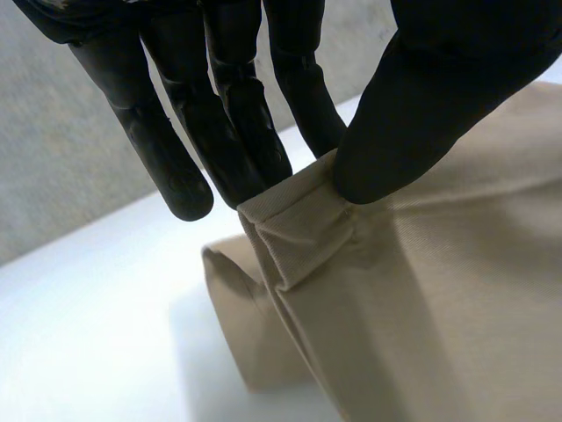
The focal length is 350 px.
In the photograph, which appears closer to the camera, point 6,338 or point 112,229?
point 6,338

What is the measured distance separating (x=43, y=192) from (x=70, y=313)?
0.294 metres

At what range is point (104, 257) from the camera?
0.529m

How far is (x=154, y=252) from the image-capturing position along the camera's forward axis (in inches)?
19.69

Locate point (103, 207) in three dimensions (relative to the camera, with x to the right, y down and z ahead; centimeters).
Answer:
(-34.3, -1.3, 65.9)

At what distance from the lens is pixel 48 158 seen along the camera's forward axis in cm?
60.1

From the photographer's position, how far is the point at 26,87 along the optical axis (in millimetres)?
558

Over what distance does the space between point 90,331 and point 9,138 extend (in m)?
0.394

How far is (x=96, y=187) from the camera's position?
0.645 m

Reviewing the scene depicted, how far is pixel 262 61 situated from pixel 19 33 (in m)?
0.407

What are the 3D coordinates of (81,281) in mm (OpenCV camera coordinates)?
(-285, 96, 485)

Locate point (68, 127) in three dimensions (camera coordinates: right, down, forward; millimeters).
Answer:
(-374, -151, 599)

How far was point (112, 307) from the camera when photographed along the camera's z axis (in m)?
0.418

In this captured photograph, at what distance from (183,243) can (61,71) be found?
14.46 inches

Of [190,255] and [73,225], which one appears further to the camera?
[73,225]

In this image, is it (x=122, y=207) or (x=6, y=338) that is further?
(x=122, y=207)

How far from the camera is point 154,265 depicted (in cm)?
47.4

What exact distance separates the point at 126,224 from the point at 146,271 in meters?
0.173

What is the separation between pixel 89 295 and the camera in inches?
17.75

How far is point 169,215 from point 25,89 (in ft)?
1.017

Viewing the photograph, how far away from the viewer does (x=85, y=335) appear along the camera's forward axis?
38.4 centimetres
